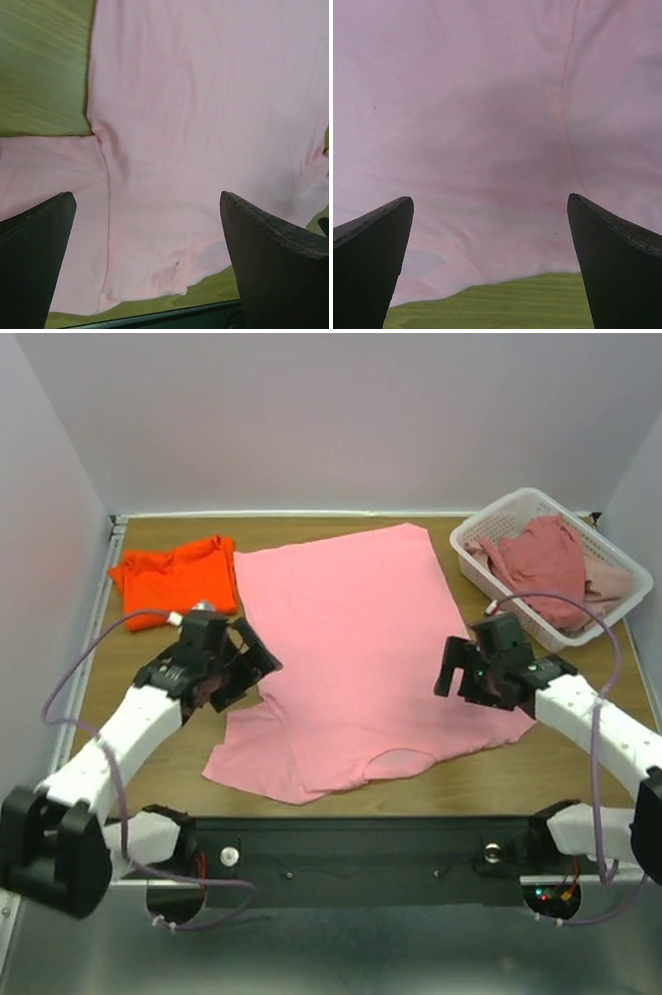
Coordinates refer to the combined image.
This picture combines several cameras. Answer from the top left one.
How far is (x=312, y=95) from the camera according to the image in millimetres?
407

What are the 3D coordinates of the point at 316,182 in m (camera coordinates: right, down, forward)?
(0.291, 0.033, 0.515)

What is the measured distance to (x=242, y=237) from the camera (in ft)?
0.380

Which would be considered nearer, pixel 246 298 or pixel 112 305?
pixel 246 298

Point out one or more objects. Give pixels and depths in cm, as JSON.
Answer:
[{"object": "sleeve", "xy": [39, 179], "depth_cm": 21.9}]

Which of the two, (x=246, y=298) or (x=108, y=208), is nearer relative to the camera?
(x=246, y=298)

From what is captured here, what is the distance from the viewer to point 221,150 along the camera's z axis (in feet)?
1.093

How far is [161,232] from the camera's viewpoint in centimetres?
32.1

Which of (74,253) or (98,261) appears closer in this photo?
(74,253)

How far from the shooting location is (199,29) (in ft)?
0.850

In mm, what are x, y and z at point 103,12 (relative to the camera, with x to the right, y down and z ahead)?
(-47, -117, 206)

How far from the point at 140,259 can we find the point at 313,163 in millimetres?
359

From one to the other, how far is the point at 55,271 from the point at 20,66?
145 millimetres

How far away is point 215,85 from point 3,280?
10.50 inches

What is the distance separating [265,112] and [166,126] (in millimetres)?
157

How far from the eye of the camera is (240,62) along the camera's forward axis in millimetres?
302

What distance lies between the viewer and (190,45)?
0.259m

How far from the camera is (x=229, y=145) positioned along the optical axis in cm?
33.8
